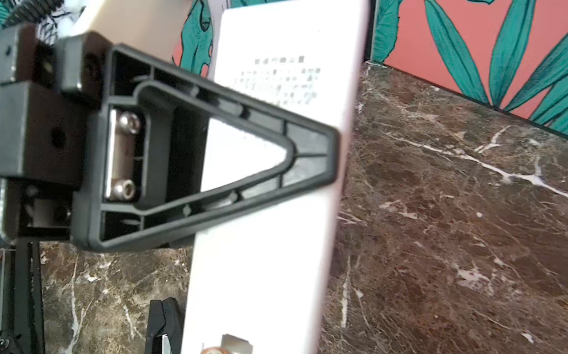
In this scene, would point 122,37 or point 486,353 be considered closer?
point 122,37

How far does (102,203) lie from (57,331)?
0.38 meters

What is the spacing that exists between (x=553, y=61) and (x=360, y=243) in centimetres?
35.1

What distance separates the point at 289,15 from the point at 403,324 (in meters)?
0.31

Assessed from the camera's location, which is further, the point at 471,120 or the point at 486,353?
the point at 471,120

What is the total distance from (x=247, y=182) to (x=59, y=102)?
0.211 feet

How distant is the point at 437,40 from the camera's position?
0.62 metres

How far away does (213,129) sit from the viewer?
11.0cm

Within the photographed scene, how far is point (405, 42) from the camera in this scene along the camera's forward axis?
66.5 cm

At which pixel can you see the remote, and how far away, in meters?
(277, 243), 0.100 meters

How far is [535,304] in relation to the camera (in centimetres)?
33.5

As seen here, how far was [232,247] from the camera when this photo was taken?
0.10 metres

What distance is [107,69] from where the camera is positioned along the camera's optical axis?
0.10 meters

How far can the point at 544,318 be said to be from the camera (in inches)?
12.82

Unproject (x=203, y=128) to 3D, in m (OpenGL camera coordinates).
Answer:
(-0.032, 0.017, -0.119)

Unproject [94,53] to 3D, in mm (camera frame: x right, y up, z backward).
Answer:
(-62, 38, -95)

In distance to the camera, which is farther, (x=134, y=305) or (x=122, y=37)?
(x=134, y=305)

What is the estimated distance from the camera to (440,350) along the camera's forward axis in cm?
30.7
